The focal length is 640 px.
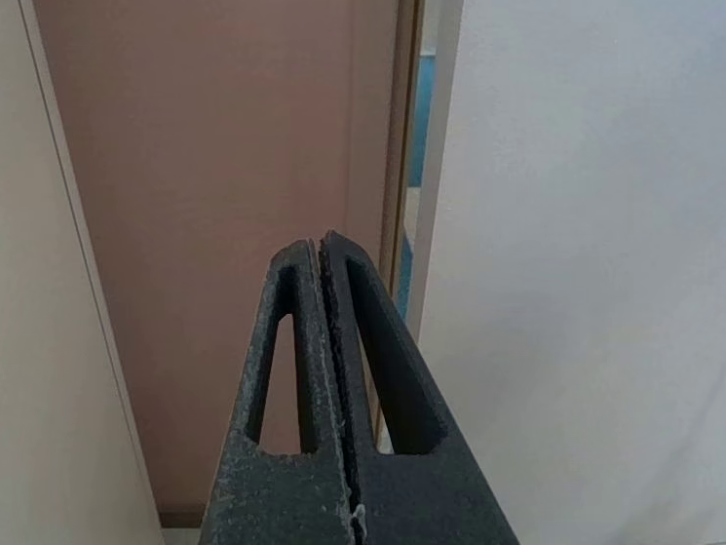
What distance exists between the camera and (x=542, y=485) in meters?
0.75

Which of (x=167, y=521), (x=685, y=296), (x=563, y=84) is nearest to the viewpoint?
(x=563, y=84)

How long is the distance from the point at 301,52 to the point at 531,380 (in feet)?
1.23

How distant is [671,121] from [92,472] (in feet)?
1.70

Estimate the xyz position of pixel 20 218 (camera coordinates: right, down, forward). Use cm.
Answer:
(-22.0, -3.5, 38.2)

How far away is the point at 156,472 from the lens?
863 mm

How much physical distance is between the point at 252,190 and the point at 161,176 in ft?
0.30

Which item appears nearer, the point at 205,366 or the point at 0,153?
the point at 0,153

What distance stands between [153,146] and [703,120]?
447mm

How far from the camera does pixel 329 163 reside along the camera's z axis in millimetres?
633

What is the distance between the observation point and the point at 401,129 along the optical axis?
60.3 centimetres

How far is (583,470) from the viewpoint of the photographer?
73.7cm

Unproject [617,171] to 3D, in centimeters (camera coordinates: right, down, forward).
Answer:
(18.8, -7.6, 51.6)

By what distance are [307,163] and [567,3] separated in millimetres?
274

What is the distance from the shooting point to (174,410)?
31.30 inches

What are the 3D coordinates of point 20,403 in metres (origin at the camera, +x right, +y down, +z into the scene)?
(-0.209, 0.080, 0.361)

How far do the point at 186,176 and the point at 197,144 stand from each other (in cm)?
3.5

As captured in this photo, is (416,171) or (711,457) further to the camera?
(711,457)

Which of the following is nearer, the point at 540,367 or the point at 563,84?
the point at 563,84

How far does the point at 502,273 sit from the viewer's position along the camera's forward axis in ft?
1.82

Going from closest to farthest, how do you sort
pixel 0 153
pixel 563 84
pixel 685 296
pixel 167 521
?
pixel 0 153 → pixel 563 84 → pixel 685 296 → pixel 167 521

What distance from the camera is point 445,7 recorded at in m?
0.45

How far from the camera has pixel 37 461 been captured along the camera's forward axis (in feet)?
1.25
